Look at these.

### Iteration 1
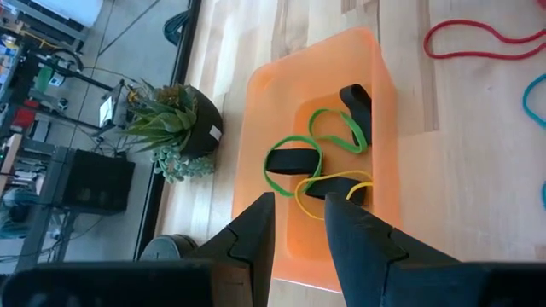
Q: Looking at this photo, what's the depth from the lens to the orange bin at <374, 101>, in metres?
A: Close to 0.2 meters.
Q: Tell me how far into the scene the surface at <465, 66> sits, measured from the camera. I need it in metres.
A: Maybe 0.2 meters.
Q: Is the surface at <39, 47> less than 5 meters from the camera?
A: Yes
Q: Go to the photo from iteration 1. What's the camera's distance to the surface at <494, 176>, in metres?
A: Estimated at 0.2 meters.
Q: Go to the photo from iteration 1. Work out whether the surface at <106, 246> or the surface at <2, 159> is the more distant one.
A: The surface at <106, 246> lies farther out.

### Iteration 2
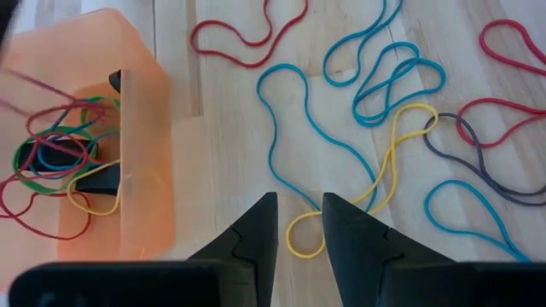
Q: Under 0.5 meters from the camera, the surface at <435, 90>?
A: Yes
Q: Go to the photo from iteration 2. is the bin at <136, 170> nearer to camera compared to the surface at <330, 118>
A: Yes

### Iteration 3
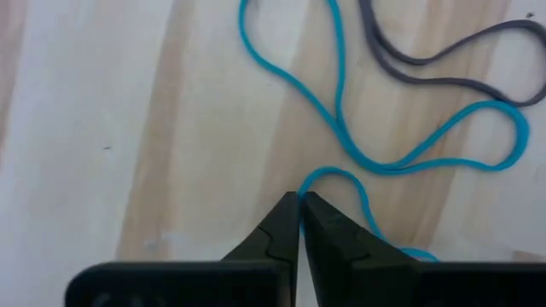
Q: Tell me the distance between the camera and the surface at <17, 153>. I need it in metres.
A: Estimated at 0.1 meters.
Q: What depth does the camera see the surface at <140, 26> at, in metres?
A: About 0.1 meters.
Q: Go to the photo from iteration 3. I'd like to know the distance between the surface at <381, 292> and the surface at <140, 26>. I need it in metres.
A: They're about 0.1 meters apart.
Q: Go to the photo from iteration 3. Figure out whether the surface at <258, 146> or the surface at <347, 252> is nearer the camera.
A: The surface at <347, 252> is the nearer one.
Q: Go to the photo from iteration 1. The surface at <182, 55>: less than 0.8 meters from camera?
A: Yes
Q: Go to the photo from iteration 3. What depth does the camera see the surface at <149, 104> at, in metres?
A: Estimated at 0.1 meters.
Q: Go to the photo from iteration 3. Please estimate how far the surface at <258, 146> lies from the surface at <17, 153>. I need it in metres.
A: About 0.1 meters apart.
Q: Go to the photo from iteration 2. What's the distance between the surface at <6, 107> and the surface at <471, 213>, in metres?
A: I'd say 0.4 meters.
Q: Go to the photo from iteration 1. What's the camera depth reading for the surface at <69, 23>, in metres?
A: 4.4 meters from the camera.
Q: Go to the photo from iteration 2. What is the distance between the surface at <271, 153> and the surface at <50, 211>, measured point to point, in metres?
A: Estimated: 0.2 meters.
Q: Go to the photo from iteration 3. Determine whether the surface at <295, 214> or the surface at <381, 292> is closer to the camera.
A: It looks like the surface at <381, 292> is nearer.
